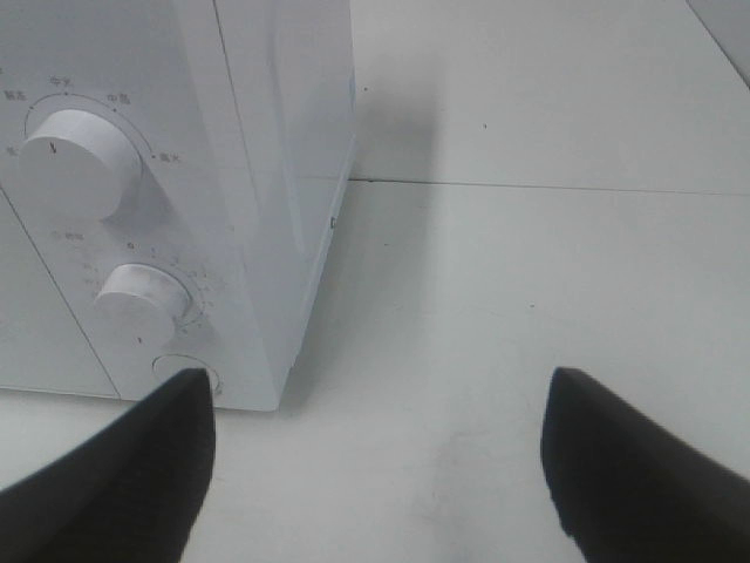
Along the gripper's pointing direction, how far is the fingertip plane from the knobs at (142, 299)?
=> 12.5 centimeters
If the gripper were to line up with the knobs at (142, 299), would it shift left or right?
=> left
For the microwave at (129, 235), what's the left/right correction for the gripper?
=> left 10.0 centimeters
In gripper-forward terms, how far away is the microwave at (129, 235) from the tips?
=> 13.4 centimeters
